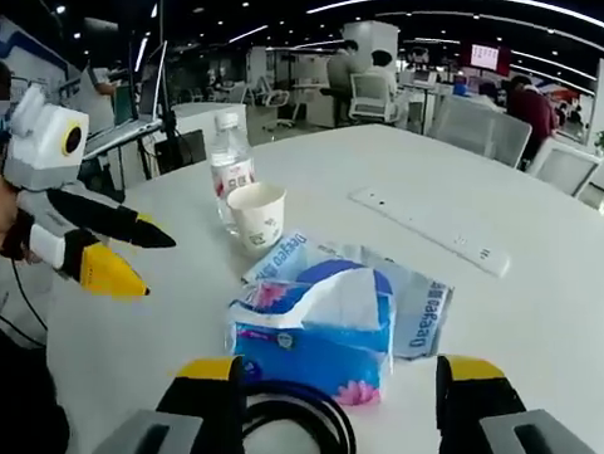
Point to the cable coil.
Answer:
(288,443)

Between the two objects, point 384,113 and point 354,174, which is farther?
point 384,113

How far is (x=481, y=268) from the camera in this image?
0.30 metres

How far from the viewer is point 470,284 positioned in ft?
0.92

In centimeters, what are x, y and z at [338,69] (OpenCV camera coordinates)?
(38.0, -187.4, 276.1)

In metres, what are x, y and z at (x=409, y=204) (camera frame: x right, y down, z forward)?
(0.194, -0.043, 0.455)

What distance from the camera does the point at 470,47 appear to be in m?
1.80

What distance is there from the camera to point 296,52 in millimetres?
4649

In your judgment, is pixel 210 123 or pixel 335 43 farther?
pixel 335 43

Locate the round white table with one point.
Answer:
(589,311)

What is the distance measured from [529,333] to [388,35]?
17.376 ft

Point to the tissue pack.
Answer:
[319, 330]

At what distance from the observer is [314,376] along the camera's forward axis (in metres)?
0.18

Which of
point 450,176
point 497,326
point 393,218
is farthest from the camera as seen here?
point 450,176

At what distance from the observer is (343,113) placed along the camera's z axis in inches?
120.56

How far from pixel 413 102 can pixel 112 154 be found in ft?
10.71

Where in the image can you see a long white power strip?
(432, 235)

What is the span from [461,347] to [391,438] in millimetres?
118

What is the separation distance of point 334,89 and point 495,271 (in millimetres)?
3123

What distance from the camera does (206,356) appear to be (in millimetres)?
228

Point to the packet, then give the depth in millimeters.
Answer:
(420, 298), 253 millimeters

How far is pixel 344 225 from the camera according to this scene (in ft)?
1.33
